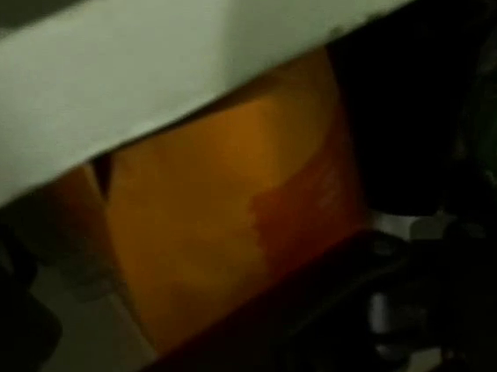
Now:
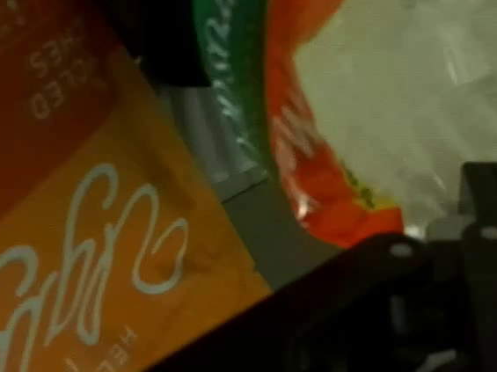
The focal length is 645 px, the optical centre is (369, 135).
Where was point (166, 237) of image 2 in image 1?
hidden
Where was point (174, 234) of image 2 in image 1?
hidden
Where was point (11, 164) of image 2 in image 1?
hidden
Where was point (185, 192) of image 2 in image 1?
hidden
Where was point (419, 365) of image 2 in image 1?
on the gripper
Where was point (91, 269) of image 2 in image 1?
out of view
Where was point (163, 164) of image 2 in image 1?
hidden
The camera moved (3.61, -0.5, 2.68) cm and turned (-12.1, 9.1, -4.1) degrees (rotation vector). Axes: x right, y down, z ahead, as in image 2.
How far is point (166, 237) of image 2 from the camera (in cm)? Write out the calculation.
Match in image 1: hidden, so can't triangulate
Estimated depth ≈ 19.8 cm
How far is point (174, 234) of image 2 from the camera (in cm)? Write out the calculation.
Match in image 1: hidden, so can't triangulate
Estimated depth ≈ 20.2 cm
